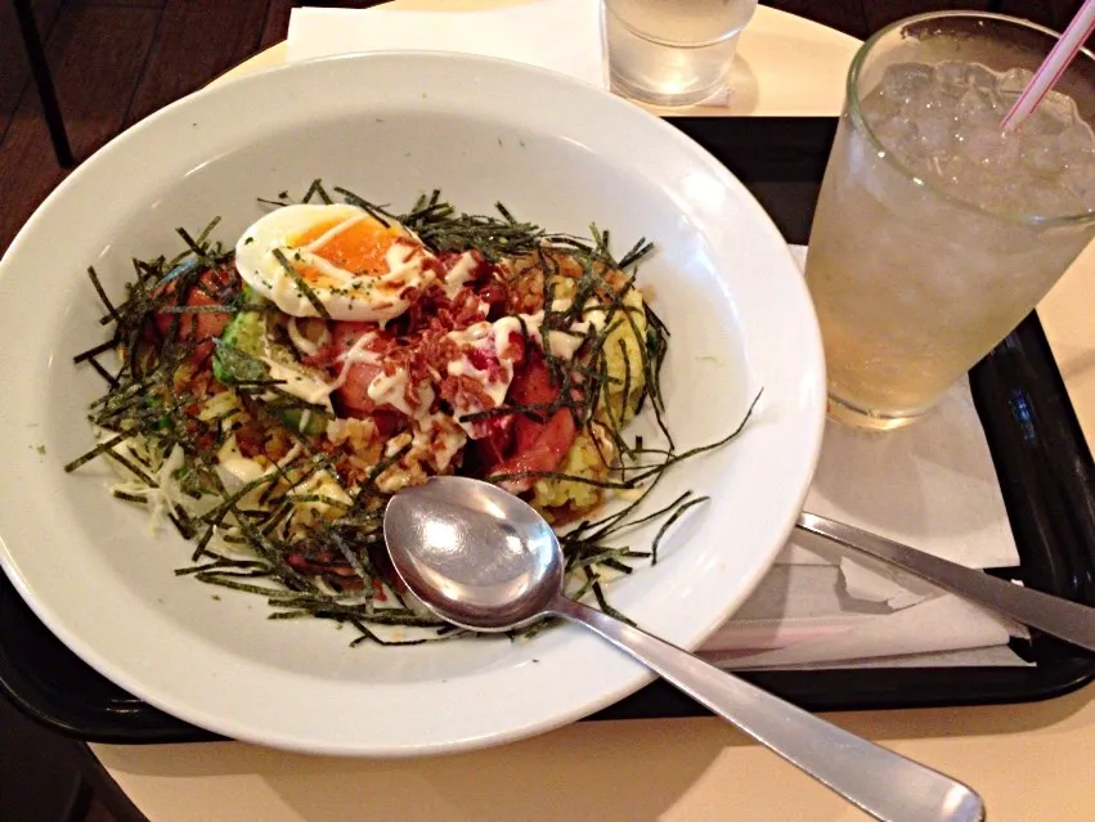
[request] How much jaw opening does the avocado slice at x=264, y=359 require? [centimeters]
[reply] 2.2 cm
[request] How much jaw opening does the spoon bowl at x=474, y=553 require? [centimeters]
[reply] 3.9 cm
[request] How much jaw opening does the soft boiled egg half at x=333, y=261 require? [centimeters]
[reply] 3.4 cm
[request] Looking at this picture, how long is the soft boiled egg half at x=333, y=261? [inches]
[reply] 2.4 in
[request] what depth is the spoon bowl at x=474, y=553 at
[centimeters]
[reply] 39.4 cm
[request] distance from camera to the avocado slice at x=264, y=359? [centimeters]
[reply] 42.3 cm
